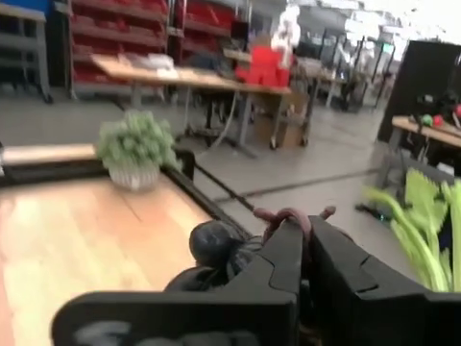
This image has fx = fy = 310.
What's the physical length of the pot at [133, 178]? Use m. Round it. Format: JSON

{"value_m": 0.08}

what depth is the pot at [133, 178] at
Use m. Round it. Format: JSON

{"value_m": 0.58}

